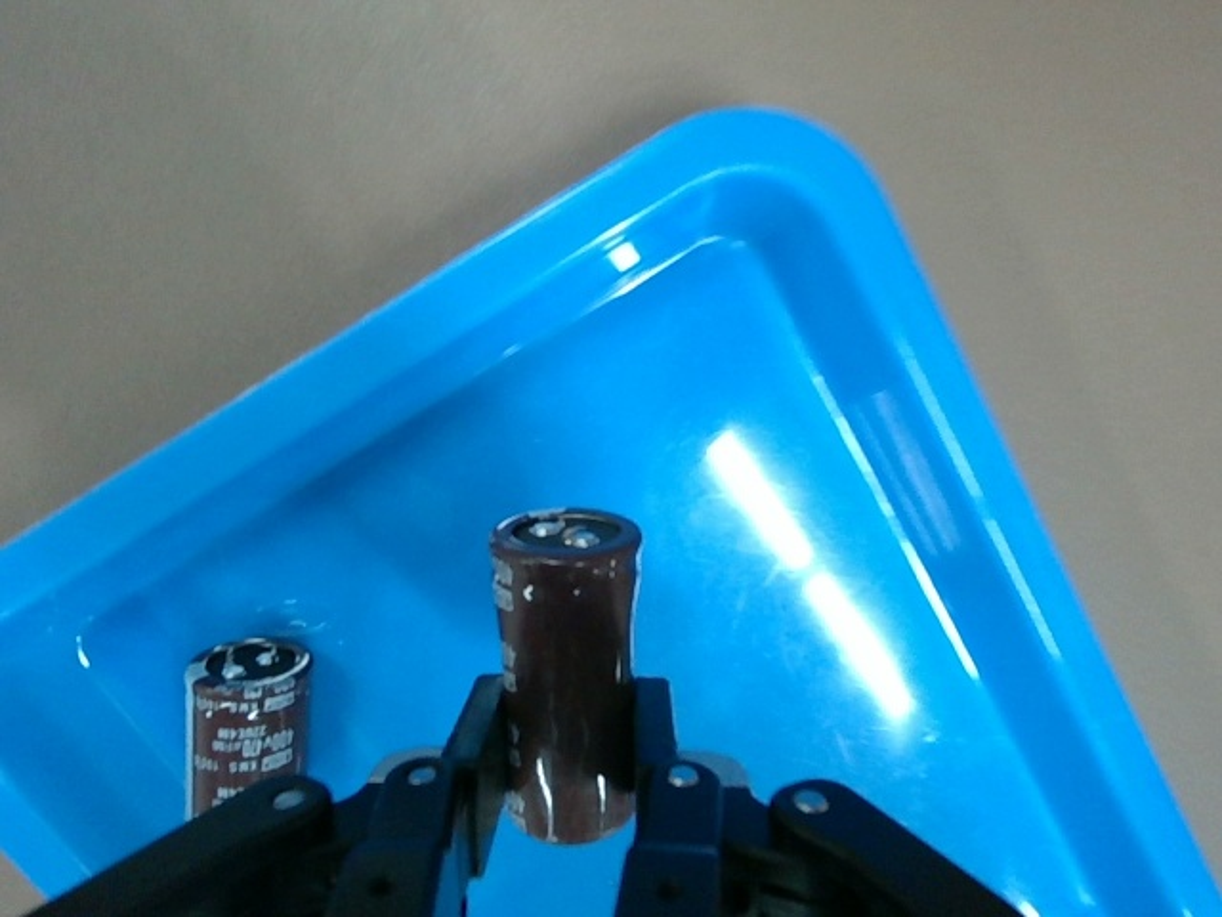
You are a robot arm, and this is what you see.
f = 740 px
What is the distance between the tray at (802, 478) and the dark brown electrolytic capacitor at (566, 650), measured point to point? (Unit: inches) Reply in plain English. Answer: The actual distance between the tray at (802, 478) and the dark brown electrolytic capacitor at (566, 650) is close to 4 inches.
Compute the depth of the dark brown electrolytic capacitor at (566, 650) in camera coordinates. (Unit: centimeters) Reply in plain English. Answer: The distance from the camera to the dark brown electrolytic capacitor at (566, 650) is 14 centimeters.
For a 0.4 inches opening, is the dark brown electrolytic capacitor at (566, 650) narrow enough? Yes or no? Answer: no
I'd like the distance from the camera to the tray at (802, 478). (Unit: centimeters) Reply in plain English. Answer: Looking through the camera, the tray at (802, 478) is about 20 centimeters away.
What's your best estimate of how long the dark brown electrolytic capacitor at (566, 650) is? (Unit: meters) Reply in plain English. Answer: The overall length of the dark brown electrolytic capacitor at (566, 650) works out to 0.07 meters.
